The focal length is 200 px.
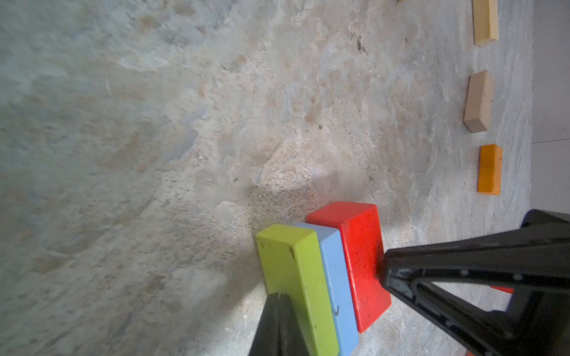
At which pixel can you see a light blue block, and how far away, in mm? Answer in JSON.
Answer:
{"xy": [336, 277], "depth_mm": 96}

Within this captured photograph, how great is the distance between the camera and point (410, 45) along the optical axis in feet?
0.586

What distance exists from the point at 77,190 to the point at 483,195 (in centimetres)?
41.2

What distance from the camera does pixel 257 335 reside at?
2.64 inches

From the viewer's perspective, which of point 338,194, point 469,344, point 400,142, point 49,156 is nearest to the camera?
point 49,156

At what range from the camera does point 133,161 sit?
81 mm

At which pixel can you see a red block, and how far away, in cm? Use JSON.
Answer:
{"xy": [364, 256], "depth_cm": 10.6}

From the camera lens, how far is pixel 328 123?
132 mm

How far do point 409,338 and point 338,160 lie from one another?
178mm

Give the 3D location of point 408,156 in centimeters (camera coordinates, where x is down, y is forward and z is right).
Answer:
(-2.8, 18.1, 12.2)

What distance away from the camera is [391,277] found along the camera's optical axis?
0.104m

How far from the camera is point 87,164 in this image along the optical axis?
7.4 centimetres

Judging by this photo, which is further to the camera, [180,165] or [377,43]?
[377,43]

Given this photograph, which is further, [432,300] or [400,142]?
[400,142]

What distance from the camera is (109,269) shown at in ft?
0.254

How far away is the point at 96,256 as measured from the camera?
7.5 centimetres

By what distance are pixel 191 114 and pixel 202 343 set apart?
101mm

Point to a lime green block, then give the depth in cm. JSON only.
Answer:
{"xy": [296, 277], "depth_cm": 8.5}

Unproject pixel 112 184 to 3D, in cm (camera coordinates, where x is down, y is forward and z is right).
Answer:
(-0.2, 7.7, -6.3)

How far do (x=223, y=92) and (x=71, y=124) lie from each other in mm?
59
